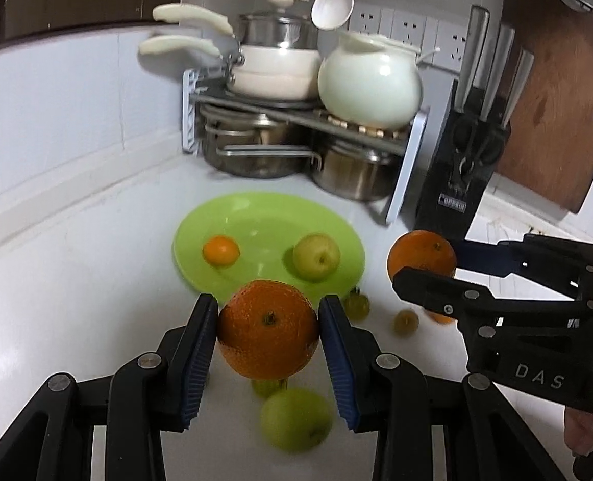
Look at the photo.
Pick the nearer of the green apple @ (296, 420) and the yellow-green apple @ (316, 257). It looks like the green apple is nearer.
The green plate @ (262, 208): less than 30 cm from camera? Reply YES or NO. NO
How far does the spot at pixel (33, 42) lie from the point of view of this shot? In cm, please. Around 24.3 cm.
